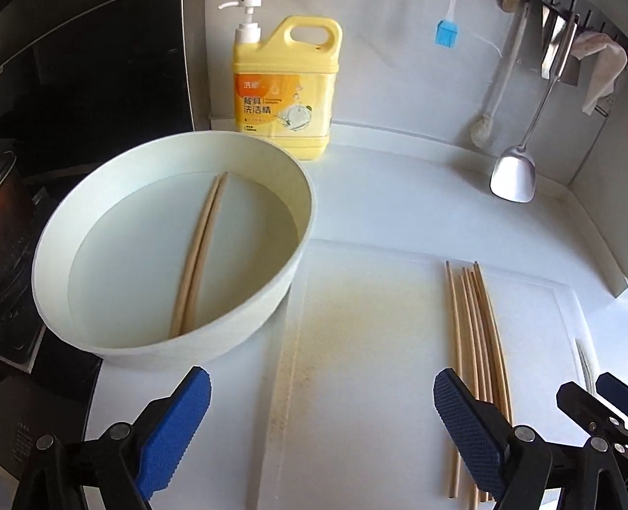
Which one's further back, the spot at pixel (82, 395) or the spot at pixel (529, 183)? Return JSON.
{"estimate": "spot at pixel (529, 183)"}
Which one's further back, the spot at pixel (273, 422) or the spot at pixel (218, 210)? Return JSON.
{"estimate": "spot at pixel (218, 210)"}
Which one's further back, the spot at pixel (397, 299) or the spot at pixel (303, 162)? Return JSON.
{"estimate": "spot at pixel (303, 162)"}
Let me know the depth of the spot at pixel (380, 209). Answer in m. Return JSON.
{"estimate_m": 0.379}
